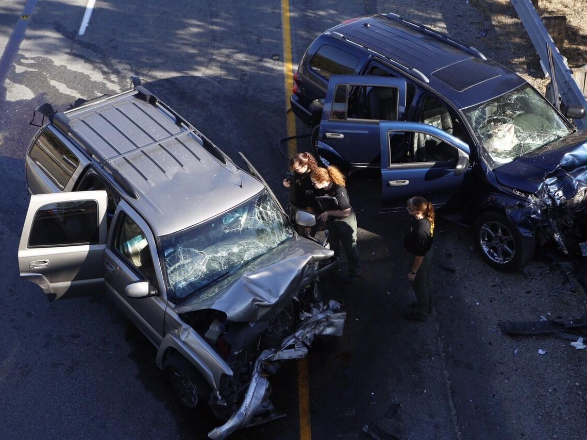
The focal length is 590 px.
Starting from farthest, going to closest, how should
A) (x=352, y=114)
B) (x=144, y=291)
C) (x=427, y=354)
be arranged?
(x=352, y=114) > (x=427, y=354) > (x=144, y=291)

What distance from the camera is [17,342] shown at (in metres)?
6.80

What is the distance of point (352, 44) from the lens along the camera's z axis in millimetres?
8707

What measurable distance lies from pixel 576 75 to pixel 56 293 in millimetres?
8889

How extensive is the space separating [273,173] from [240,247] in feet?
10.4

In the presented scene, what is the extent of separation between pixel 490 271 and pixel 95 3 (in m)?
10.7

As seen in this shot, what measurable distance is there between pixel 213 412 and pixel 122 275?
1.72 m

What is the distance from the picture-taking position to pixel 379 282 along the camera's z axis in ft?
25.0

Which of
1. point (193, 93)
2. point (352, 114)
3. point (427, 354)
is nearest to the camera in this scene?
point (427, 354)

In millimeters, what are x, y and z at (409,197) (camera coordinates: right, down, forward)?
(1547, -305, 7767)

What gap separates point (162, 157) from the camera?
6.64 meters

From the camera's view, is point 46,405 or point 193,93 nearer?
point 46,405

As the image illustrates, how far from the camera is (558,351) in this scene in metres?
6.66

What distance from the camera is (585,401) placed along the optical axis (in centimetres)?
614

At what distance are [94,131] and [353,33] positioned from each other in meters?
4.24

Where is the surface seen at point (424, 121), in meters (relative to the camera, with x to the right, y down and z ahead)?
(1.81, -1.37, 8.09)

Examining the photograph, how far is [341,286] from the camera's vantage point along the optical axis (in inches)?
297

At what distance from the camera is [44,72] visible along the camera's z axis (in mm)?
11258

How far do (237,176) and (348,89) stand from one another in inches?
98.0

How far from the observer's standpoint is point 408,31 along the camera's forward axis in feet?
29.7

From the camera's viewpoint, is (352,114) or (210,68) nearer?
(352,114)

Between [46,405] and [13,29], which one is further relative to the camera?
[13,29]

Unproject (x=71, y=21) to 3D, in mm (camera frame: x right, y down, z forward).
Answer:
(-4812, -4305, 12783)
